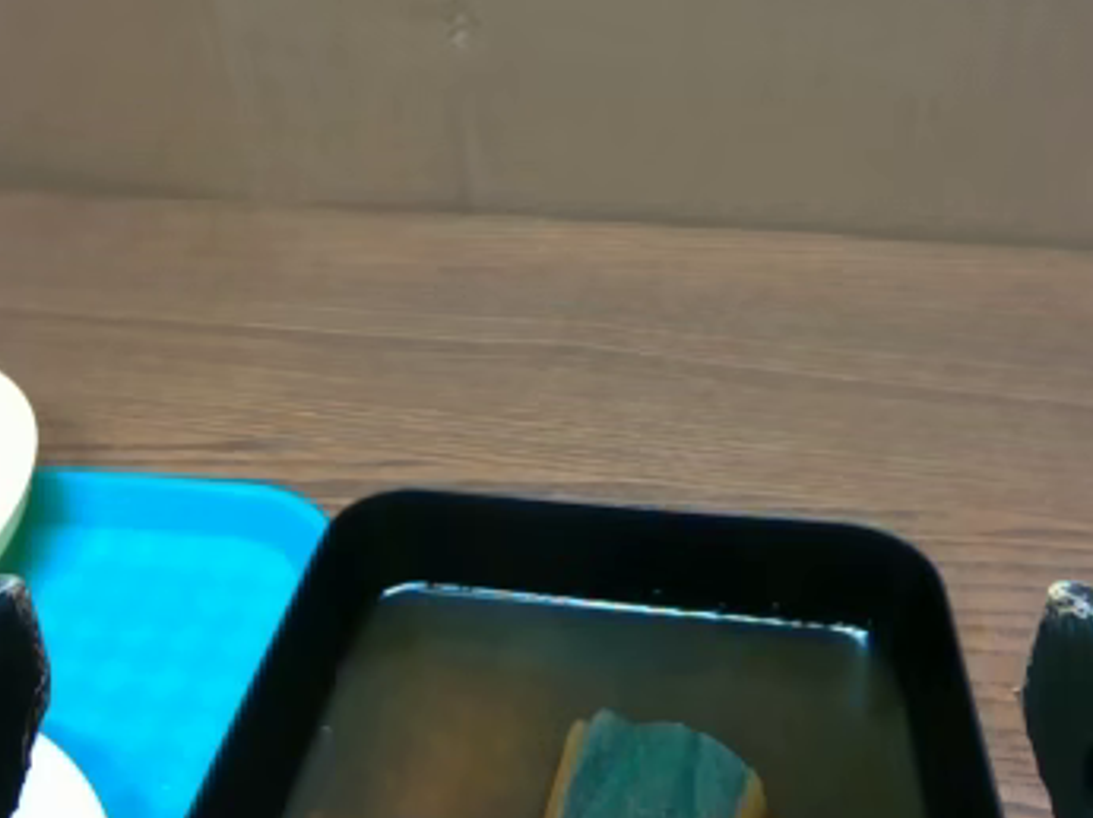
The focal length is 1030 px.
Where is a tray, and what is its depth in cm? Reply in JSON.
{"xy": [498, 613], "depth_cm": 34.1}
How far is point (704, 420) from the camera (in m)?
0.436
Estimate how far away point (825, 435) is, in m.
0.422
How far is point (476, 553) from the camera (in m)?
0.343
